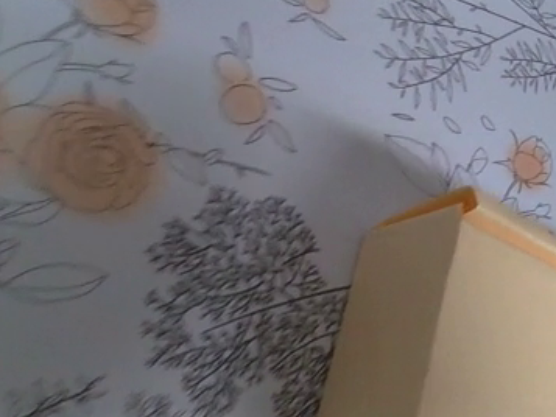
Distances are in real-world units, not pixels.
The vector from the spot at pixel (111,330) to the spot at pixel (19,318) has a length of 0.02 m.
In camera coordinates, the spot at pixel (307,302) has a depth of 0.16 m.
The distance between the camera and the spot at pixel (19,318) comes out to 0.13 m.
